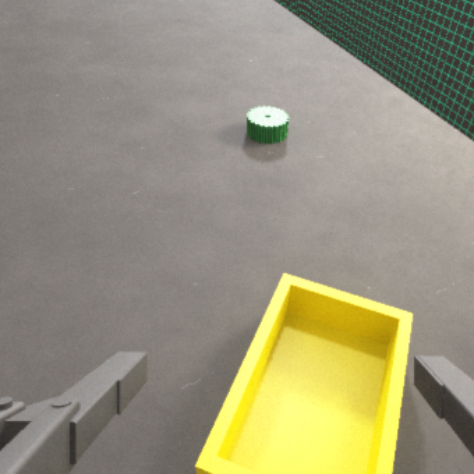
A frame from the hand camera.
Prompt: Exercise: find the lateral displacement from the fingertips to the tray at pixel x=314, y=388. Answer in cm.
Response: 2.0 centimeters to the right

Prompt: How much more forward travel do the fingers need to be level with the gear?
A: 14.6 centimeters
B: 59.4 centimeters
C: 119.8 centimeters
D: 29.5 centimeters
Response: D: 29.5 centimeters

Prompt: would 5 centimeters of forward travel leave the gripper short of the tray
A: Yes
B: No
Response: A: Yes

Prompt: How far should you strafe to line up with the gear (cm)?
Response: 1.6 centimeters to the left

